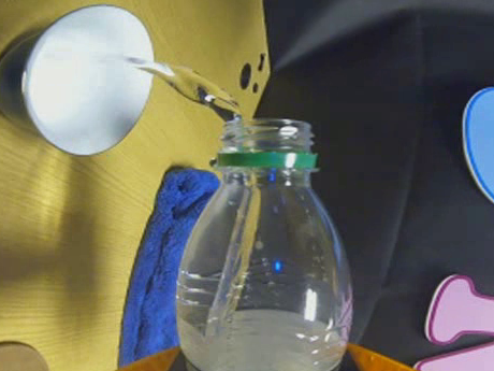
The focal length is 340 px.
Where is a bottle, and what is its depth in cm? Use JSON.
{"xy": [263, 286], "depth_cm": 10.1}
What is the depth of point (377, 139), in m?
0.448
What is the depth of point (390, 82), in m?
0.408
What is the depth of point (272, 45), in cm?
45.0
